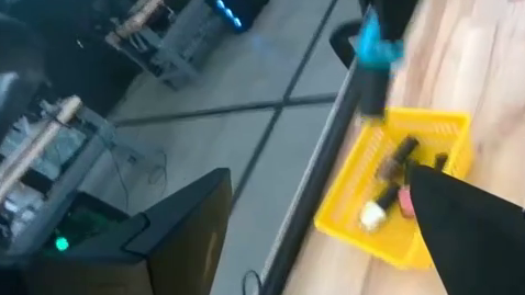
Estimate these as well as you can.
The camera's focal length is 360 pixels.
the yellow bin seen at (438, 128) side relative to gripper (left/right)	Right
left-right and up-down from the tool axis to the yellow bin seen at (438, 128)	138 millimeters right; 79 millimeters down
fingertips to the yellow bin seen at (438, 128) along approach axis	242 millimeters
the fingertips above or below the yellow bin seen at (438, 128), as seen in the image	Below
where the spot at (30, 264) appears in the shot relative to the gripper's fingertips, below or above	Below
